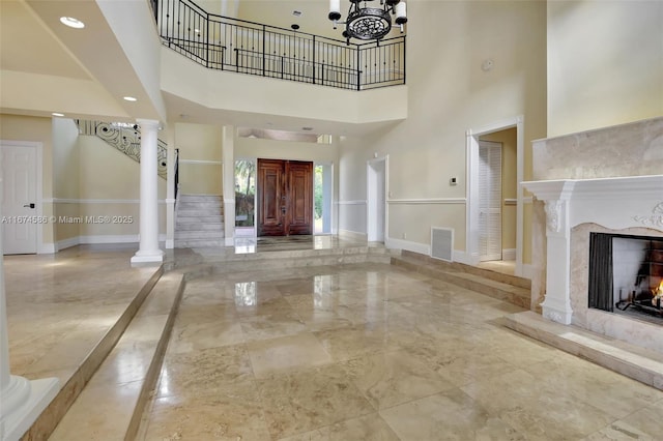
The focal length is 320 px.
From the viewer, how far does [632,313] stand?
9.05 ft

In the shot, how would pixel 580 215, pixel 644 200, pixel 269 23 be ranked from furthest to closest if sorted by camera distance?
1. pixel 269 23
2. pixel 580 215
3. pixel 644 200

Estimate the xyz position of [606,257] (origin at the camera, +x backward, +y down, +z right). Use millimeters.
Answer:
(-2916, 337, 2523)

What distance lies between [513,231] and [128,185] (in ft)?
26.9

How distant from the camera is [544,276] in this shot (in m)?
3.39

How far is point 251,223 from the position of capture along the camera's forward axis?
955 centimetres

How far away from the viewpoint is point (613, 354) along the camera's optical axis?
2.47 m

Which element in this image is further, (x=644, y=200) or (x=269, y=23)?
(x=269, y=23)

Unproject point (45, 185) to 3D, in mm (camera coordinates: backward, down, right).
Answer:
(-5676, -620, -5114)

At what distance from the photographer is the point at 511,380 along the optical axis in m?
2.29

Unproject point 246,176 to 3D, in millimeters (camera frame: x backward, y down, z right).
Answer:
(-9453, -1309, -2541)

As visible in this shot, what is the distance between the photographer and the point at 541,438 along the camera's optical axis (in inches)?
67.9

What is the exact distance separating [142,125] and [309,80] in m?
5.54

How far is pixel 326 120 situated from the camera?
6.45 m

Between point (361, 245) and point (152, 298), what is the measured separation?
455 centimetres

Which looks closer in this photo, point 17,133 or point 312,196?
point 17,133

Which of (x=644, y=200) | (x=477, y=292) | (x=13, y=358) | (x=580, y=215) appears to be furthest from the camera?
(x=477, y=292)

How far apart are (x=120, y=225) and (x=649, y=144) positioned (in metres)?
8.91

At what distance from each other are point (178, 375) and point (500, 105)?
5163 millimetres

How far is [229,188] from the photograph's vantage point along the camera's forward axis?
7074 millimetres

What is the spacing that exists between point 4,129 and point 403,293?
7.15 m

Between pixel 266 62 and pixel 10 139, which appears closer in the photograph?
pixel 10 139

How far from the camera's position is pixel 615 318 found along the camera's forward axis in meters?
2.77
